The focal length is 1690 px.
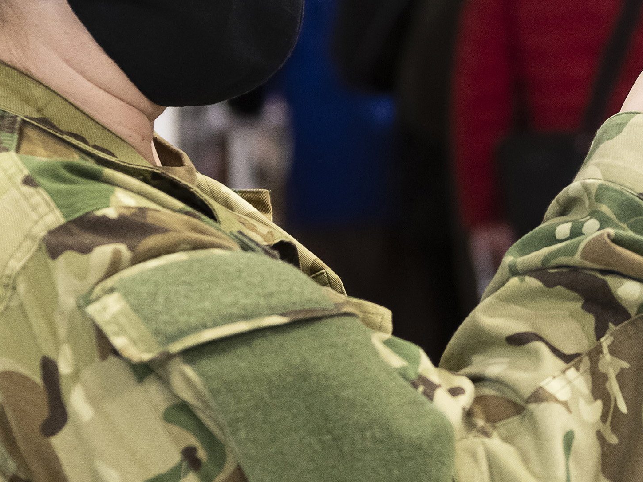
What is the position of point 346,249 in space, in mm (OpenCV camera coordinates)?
(76, 24, 5070)

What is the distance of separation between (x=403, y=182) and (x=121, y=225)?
3.68 m

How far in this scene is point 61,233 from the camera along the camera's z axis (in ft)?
3.54

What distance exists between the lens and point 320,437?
102 cm

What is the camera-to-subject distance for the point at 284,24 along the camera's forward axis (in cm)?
133

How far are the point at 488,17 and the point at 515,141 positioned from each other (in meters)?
0.29

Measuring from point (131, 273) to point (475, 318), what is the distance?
9.2 inches

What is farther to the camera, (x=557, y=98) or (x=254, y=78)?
(x=557, y=98)

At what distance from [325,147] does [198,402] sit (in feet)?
14.0

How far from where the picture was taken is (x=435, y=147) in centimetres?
462

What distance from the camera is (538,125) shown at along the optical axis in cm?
378

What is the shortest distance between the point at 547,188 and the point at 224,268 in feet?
8.76

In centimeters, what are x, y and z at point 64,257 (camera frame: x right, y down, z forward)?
(-15, 1, 107)

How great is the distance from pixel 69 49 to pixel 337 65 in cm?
366

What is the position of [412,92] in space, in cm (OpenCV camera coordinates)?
(24, -40, 451)

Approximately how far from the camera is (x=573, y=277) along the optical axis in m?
1.11

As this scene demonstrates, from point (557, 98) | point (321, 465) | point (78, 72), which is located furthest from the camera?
point (557, 98)

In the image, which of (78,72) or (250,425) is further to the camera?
(78,72)

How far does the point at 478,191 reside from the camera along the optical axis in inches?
155

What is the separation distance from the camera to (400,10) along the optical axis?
4626 mm

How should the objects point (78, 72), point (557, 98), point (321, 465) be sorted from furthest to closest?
point (557, 98) → point (78, 72) → point (321, 465)

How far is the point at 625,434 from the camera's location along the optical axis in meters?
1.13

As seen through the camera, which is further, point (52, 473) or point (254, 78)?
point (254, 78)
